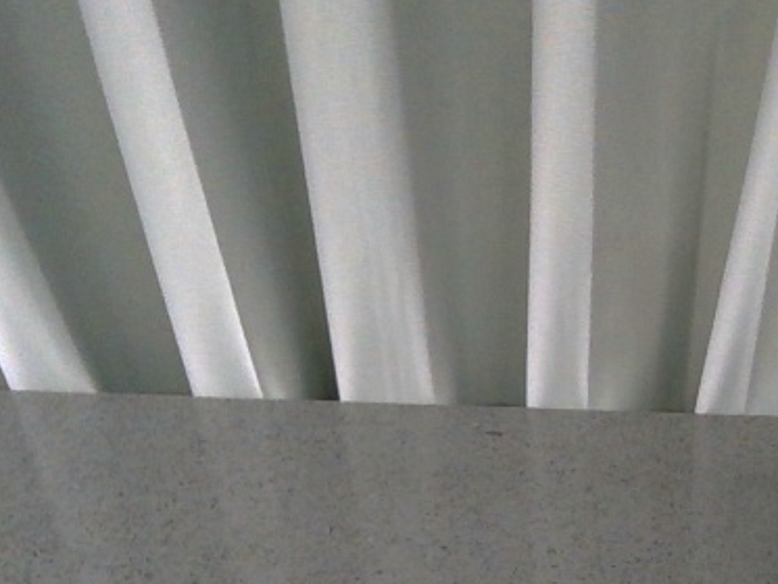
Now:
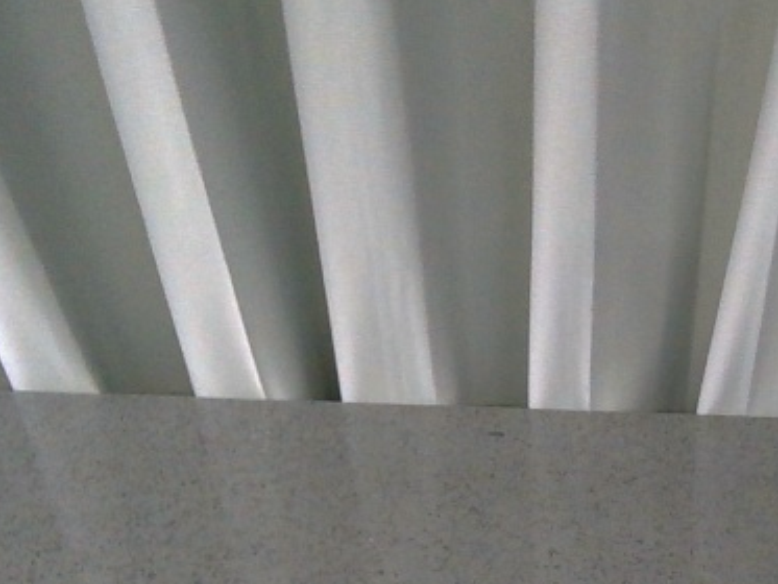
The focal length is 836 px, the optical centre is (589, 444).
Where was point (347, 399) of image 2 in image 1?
[345, 398]
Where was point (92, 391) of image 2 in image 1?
[89, 390]
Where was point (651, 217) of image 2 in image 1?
[649, 216]
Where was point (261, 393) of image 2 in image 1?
[259, 392]
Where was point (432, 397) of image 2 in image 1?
[430, 396]
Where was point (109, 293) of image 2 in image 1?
[106, 292]
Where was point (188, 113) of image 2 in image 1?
[185, 112]
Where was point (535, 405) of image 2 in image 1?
[533, 404]
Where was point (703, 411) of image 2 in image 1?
[702, 410]
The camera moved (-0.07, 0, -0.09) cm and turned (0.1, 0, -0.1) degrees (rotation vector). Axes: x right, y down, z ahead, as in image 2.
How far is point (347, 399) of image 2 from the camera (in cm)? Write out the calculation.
Same point in image 1: (345, 398)
Lens distortion: small
Without the rotation = (345, 398) rotated by (-0.1, 0, 0.1) degrees = (345, 399)
Disparity in x = 345 - 347 = -2 px, too small to triangulate
Depth by eye ≈ 67.2 cm
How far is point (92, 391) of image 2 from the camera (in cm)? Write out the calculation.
Same point in image 1: (89, 390)
Lens distortion: small
Without the rotation = (89, 390) rotated by (-0.1, 0, 0.1) degrees = (89, 391)
Disparity in x = 89 - 92 = -3 px, too small to triangulate
Depth by eye ≈ 68.2 cm
